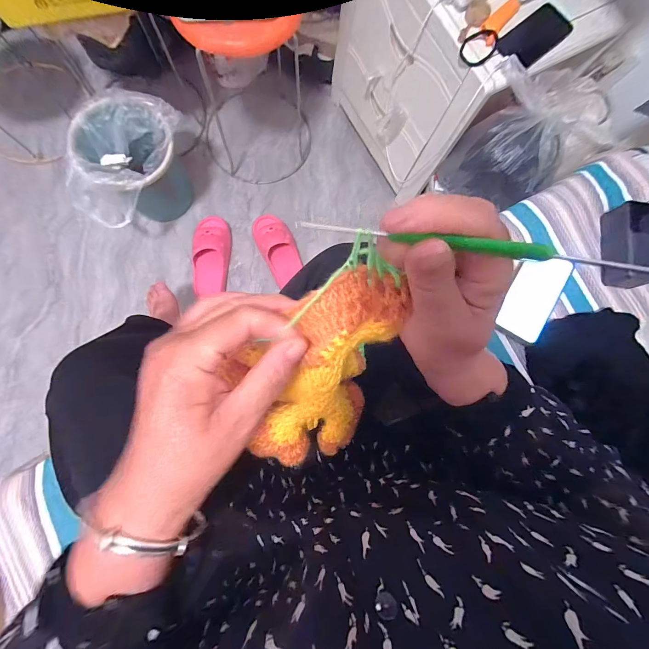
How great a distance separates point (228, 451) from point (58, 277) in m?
1.184

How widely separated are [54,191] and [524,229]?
1410 mm

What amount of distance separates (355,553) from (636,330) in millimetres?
611

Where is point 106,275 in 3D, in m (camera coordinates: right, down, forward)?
(-0.703, -0.158, 1.008)

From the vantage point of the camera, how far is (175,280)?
1.016m

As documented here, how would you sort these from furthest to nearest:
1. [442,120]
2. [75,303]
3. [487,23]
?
[75,303]
[442,120]
[487,23]

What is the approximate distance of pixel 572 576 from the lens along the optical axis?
15.4 centimetres

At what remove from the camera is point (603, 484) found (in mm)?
239

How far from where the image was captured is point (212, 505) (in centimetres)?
31.4

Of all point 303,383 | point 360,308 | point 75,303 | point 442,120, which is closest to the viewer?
point 360,308

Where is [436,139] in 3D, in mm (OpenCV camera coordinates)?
(294, -484, 817)

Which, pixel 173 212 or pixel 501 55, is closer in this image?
pixel 501 55

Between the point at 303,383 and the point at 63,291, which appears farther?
the point at 63,291

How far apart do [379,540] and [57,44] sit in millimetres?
1702

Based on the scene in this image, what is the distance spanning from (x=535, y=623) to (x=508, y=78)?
861mm

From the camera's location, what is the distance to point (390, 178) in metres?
1.100

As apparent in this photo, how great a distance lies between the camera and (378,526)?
0.194 meters

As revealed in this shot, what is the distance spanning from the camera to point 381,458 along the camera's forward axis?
0.342 meters

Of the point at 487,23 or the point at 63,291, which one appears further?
the point at 63,291

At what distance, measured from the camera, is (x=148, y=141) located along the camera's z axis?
0.924m

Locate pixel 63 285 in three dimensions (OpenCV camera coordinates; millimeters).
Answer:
(-830, -124, 994)

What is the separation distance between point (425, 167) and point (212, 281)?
713 mm

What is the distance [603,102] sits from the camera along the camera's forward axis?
2.327ft
